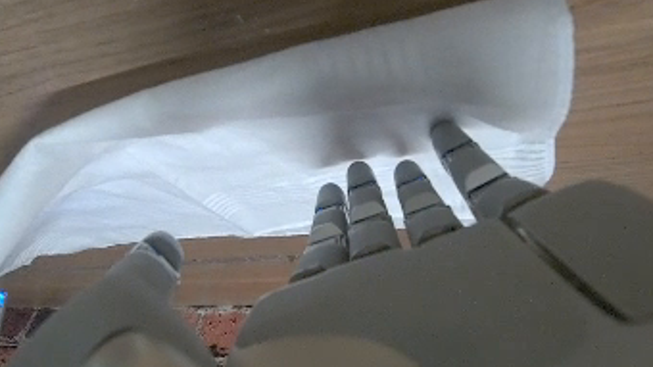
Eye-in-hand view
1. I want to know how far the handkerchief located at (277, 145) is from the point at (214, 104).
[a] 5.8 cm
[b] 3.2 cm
b
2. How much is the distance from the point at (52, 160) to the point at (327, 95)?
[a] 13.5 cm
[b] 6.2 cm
a
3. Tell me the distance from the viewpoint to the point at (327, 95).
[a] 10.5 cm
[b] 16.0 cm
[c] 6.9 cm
b
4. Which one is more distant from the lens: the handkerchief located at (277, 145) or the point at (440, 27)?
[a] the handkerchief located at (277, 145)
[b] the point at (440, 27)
a
